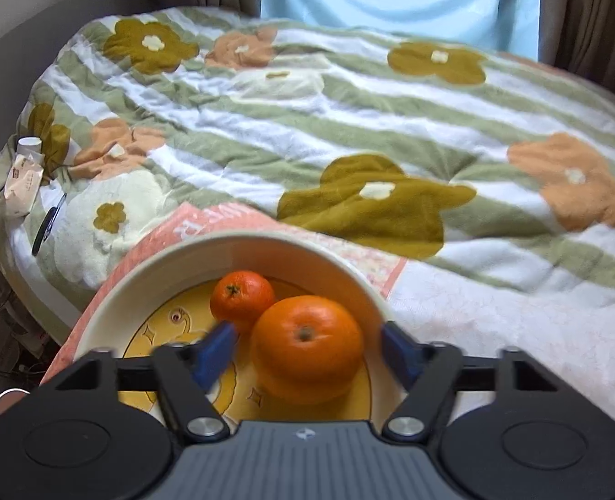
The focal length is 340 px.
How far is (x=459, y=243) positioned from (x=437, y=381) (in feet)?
1.391

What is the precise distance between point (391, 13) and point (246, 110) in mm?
826

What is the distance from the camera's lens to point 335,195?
1.725 ft

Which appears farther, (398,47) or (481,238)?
(398,47)

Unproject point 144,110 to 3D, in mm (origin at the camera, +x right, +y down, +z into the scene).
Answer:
(-429, -368, 771)

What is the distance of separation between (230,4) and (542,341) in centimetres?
151.8

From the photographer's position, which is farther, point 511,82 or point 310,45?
point 310,45

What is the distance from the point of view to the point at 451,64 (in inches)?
28.30

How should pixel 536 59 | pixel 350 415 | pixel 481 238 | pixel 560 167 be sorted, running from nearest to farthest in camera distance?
pixel 350 415, pixel 481 238, pixel 560 167, pixel 536 59

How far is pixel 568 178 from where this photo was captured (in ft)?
1.616

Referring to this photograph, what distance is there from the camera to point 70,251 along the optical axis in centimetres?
51.3

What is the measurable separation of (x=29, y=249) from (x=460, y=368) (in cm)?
80.2

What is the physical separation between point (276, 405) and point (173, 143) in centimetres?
67.5

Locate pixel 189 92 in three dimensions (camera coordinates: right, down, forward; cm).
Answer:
(-31.1, -41.6, 79.9)

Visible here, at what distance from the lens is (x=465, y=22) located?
0.975 metres

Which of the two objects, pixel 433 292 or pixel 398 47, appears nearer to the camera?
pixel 433 292

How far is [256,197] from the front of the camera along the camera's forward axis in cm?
54.9

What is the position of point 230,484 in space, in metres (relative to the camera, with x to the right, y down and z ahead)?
(-0.012, 0.036, 0.043)

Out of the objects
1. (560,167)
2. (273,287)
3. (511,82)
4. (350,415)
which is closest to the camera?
(350,415)

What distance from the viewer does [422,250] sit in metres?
0.456

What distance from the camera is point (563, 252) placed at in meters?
0.426

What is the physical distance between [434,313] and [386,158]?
42.5 centimetres

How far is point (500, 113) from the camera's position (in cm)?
61.7
